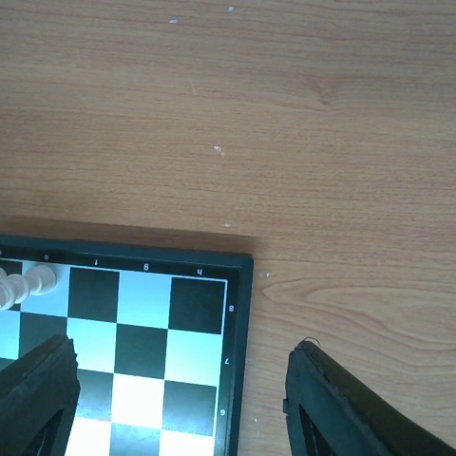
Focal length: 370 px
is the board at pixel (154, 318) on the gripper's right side No
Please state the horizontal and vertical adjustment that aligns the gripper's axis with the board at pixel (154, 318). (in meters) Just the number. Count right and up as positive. -0.019, -0.074
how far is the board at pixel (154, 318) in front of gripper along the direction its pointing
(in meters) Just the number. 0.105
